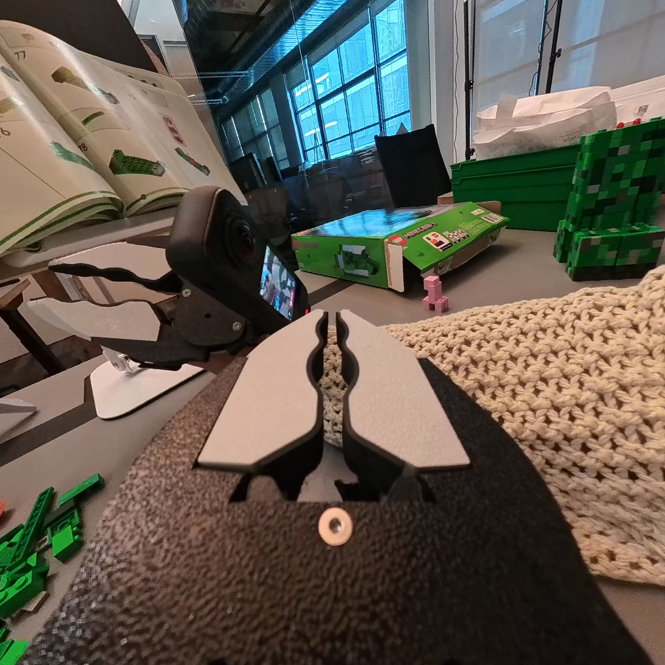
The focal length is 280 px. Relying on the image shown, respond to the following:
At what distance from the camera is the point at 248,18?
3880mm

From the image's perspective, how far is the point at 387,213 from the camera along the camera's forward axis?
0.559 meters

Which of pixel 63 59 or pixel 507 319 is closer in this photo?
pixel 507 319

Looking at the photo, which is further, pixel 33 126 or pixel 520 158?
pixel 520 158

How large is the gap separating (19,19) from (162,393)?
370 mm

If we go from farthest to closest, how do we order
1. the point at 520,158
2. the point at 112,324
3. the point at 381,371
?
the point at 520,158 → the point at 112,324 → the point at 381,371

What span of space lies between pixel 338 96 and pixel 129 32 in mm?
5734

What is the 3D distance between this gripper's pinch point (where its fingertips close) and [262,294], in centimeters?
4.1

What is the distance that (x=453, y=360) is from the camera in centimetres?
13.5

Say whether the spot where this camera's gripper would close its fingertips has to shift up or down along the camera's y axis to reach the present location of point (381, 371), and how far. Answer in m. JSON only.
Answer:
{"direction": "down", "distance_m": 0.022}

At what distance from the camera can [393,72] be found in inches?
157.36

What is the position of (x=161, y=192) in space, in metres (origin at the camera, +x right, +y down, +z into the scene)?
(-0.170, -0.139, 0.277)

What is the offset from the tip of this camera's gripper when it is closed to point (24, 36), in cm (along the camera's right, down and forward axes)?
(-27.1, -25.1, 10.1)

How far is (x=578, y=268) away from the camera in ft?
1.042

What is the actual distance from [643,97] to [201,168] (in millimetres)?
700

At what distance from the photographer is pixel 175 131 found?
357mm

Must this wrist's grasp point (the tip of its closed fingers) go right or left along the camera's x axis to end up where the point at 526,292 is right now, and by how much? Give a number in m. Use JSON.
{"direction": "right", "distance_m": 0.228}

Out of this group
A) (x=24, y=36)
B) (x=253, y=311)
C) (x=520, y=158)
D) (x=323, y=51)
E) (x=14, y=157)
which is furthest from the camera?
(x=323, y=51)

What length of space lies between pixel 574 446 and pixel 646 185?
0.351 metres

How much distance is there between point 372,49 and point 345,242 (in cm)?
538.0

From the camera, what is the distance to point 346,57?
14.297 feet

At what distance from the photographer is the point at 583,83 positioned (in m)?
2.818

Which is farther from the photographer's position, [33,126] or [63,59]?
[63,59]

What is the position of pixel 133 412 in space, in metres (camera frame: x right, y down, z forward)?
(-0.204, 0.082, 0.285)

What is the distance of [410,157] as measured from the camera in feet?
4.396

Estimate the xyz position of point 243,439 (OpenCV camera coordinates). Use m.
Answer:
(-0.022, 0.026, 0.069)

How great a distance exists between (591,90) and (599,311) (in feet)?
1.578
